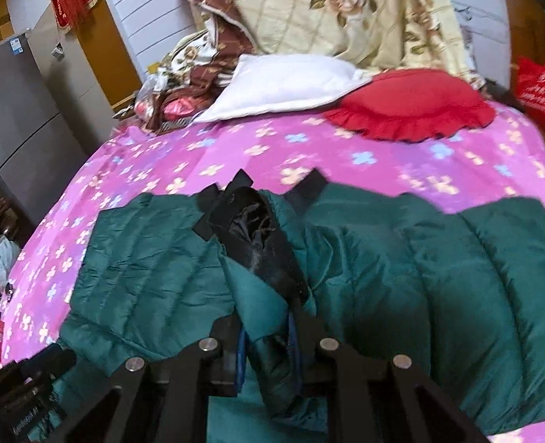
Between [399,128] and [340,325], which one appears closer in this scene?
[340,325]

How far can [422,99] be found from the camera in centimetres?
35.0

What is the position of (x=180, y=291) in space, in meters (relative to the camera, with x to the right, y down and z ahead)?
(-0.080, 0.059, 0.190)

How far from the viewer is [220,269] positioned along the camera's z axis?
0.653 ft

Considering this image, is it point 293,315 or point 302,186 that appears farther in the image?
point 302,186

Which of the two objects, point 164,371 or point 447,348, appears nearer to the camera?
point 164,371

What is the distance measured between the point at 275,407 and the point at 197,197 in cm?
29.4

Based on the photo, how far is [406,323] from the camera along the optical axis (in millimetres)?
124

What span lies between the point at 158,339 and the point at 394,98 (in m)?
0.498

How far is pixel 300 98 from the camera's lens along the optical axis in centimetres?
48.5

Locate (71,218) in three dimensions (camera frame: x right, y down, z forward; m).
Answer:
(-0.540, -0.018, 0.479)

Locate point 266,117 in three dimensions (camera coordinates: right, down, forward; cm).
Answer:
(-1.2, -24.7, 53.4)

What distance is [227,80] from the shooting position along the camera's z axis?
27.84 inches

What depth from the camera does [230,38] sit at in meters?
0.666

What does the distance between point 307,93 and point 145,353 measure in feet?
1.779

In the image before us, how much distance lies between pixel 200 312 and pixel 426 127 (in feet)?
1.432

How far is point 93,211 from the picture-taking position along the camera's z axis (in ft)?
1.544

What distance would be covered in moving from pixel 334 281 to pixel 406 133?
0.332m

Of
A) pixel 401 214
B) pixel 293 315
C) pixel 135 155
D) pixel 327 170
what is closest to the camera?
pixel 293 315

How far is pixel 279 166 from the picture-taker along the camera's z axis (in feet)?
1.243

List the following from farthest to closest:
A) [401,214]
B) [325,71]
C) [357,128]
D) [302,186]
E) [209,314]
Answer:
[325,71], [357,128], [302,186], [401,214], [209,314]

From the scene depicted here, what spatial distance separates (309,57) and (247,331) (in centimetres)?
70.7

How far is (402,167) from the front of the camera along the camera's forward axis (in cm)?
31.2
